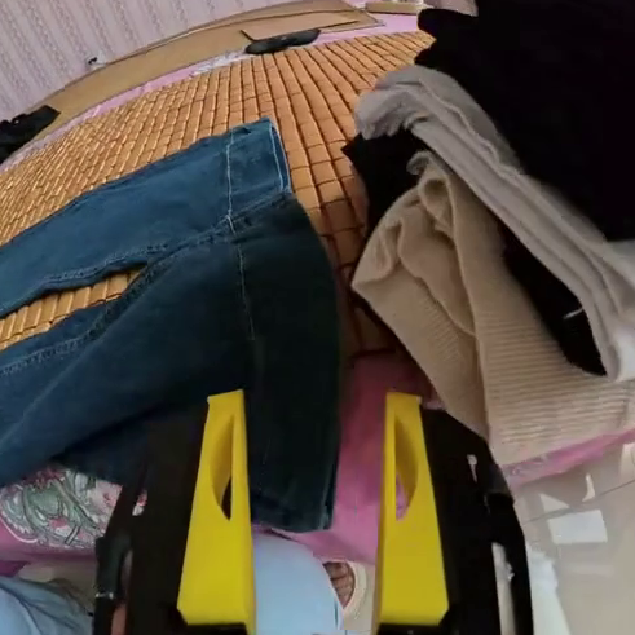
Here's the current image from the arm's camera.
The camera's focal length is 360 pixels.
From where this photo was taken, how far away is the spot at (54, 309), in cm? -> 33.2 centimetres
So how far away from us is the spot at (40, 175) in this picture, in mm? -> 617 millimetres
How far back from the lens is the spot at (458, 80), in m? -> 0.171 metres
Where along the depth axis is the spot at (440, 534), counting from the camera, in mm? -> 64 millimetres
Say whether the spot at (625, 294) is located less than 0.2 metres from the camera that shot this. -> Yes
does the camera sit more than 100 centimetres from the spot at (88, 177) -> No
